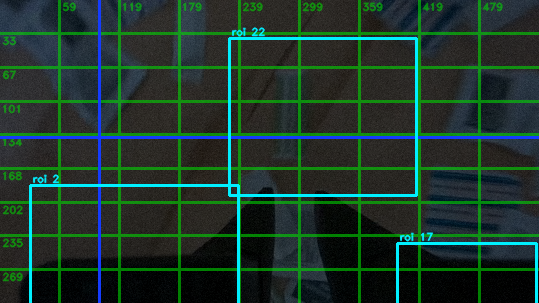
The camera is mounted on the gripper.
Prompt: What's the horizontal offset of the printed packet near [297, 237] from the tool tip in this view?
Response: right 0.7 cm

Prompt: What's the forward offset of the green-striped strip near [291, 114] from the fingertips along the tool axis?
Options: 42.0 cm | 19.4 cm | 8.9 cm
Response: 8.9 cm

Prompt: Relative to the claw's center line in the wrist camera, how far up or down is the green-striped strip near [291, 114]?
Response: up 1.7 cm

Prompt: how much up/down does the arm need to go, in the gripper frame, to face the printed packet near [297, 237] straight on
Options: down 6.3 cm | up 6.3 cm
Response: down 6.3 cm

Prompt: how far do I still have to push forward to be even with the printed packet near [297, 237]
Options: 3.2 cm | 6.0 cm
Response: 6.0 cm

